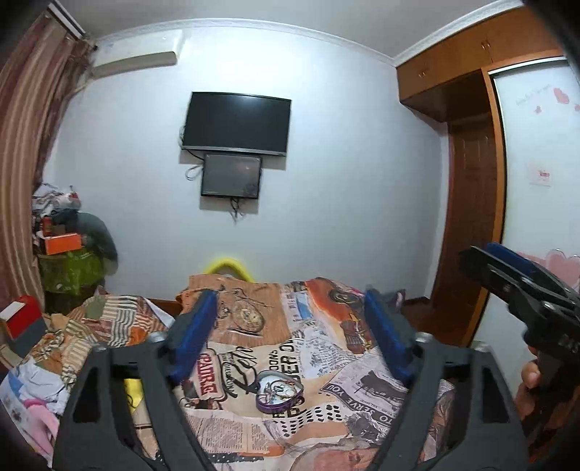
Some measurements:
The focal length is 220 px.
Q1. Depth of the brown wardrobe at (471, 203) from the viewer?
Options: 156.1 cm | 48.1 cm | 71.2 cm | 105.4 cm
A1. 156.1 cm

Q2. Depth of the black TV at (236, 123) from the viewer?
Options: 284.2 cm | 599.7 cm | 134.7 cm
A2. 134.7 cm

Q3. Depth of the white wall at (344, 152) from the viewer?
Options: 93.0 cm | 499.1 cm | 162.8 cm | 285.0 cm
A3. 162.8 cm

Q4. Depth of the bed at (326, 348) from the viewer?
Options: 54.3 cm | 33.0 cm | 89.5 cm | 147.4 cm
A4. 54.3 cm

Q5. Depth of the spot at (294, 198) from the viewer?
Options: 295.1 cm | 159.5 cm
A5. 159.5 cm

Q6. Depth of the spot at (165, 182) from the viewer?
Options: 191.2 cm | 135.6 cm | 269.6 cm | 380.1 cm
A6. 135.6 cm

